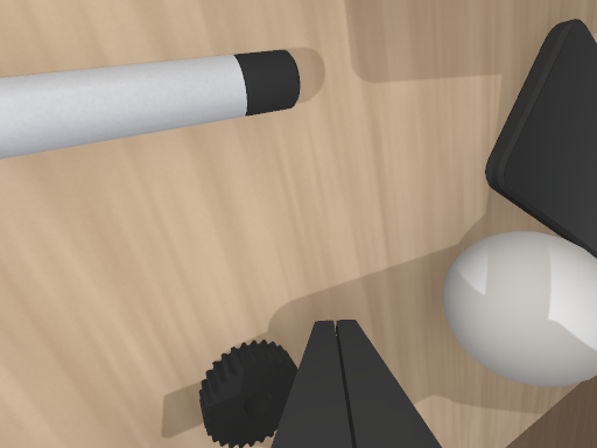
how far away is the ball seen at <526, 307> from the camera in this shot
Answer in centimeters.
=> 9.9 cm.
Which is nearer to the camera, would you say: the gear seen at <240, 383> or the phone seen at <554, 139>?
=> The gear.
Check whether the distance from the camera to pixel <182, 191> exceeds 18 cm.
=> No.
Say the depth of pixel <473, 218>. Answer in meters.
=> 0.140 m.
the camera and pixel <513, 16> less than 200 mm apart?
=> Yes.
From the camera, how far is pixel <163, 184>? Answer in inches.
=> 3.2 in.
